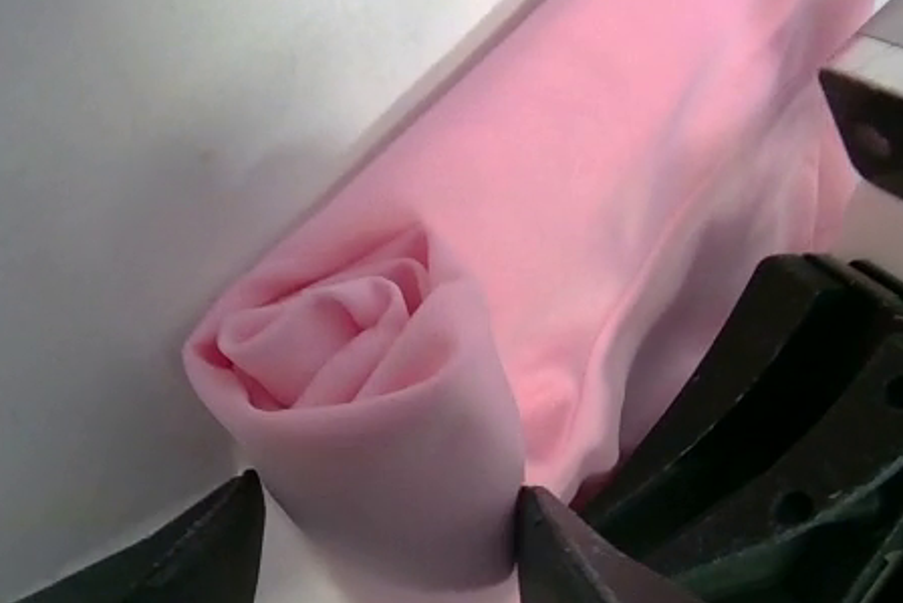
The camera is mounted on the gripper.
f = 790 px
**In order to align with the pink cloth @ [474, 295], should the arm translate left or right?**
Right.

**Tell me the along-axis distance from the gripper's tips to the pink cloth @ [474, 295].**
Around 0.9 inches to go.

